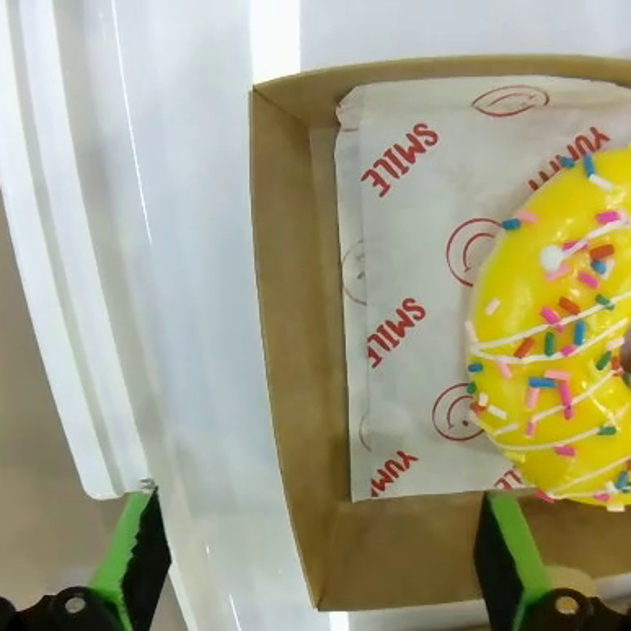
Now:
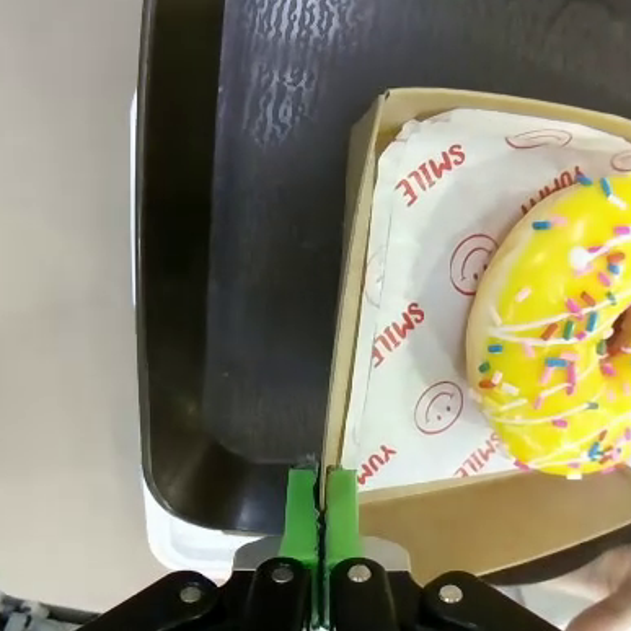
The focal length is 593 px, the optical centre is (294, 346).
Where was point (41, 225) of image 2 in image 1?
out of view
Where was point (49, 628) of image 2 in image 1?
out of view
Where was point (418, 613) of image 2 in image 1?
on the gripper
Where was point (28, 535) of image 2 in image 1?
out of view
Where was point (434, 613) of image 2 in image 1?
on the gripper
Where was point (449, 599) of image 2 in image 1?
on the gripper
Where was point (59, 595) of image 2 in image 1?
out of view
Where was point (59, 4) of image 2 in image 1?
out of view
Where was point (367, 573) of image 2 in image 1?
on the gripper
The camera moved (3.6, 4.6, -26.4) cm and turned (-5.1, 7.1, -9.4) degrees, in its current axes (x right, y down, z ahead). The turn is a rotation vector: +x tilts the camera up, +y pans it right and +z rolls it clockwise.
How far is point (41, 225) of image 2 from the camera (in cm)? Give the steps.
Same point in image 1: out of view, so can't triangulate
Depth by eye ≈ 41.1 cm
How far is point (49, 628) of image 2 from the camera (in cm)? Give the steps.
Same point in image 1: out of view, so can't triangulate
Depth by eye ≈ 195.5 cm
